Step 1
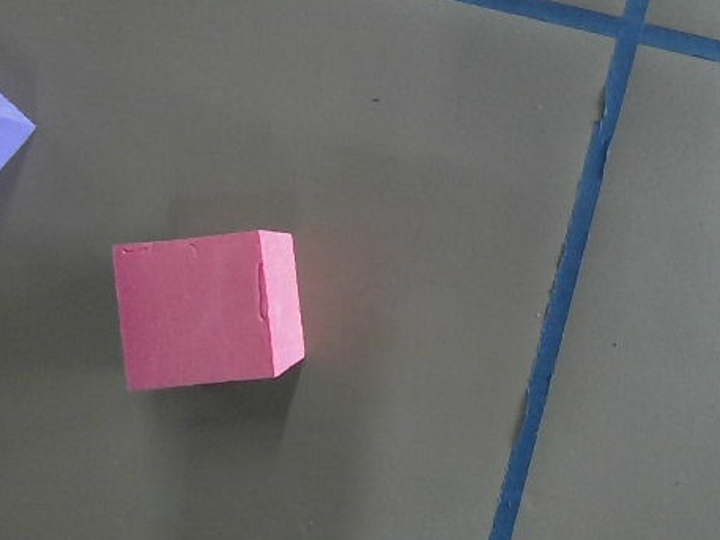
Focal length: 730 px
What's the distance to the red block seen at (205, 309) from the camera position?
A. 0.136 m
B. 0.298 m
B. 0.298 m

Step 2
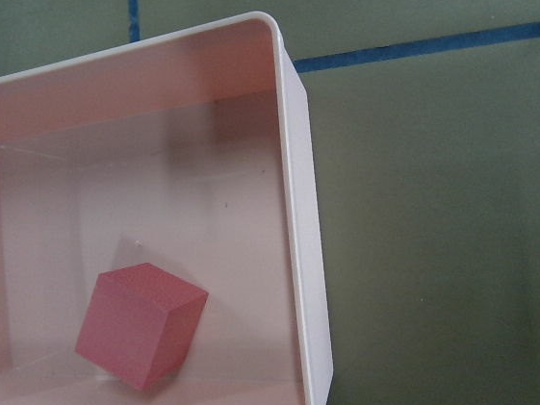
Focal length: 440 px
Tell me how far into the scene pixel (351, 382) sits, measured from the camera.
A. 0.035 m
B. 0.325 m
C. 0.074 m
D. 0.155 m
B. 0.325 m

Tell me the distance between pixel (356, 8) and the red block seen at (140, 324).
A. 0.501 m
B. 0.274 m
B. 0.274 m

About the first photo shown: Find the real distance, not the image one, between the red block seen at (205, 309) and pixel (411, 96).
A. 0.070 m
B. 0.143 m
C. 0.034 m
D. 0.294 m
B. 0.143 m

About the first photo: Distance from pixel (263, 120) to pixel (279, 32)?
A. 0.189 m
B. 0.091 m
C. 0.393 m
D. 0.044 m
D. 0.044 m

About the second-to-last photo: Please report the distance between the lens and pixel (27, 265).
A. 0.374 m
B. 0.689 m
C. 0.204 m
A. 0.374 m

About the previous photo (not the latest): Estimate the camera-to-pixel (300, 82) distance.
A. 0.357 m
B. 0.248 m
A. 0.357 m

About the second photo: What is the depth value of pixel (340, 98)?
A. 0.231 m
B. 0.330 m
B. 0.330 m

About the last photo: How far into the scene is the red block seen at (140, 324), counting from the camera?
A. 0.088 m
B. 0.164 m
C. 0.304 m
C. 0.304 m

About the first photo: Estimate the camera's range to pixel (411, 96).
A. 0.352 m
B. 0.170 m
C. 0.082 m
A. 0.352 m

